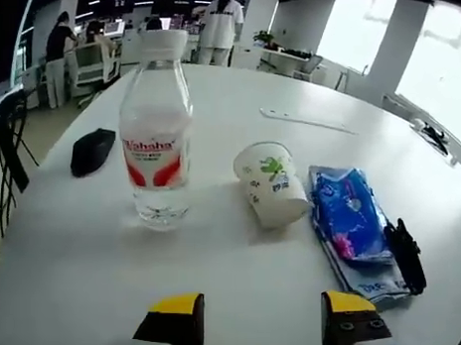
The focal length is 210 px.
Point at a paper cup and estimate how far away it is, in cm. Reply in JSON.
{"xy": [264, 167], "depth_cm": 21.3}
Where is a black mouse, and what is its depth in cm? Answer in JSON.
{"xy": [90, 152], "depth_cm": 20.4}
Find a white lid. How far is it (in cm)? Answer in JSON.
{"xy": [161, 45], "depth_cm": 8.5}
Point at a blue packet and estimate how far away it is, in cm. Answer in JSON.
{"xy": [349, 214], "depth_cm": 24.6}
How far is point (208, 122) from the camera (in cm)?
37.4
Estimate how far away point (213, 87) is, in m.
0.54
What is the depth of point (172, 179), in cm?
14.7
